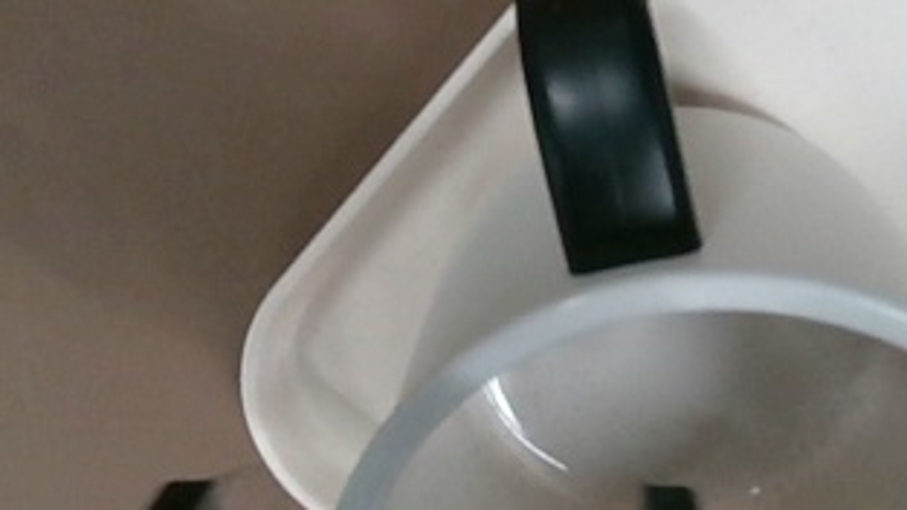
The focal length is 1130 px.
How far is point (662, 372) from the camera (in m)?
0.216
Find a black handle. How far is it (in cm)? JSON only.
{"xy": [604, 97], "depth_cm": 12.8}
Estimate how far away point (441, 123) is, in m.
0.197
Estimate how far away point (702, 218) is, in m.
0.140
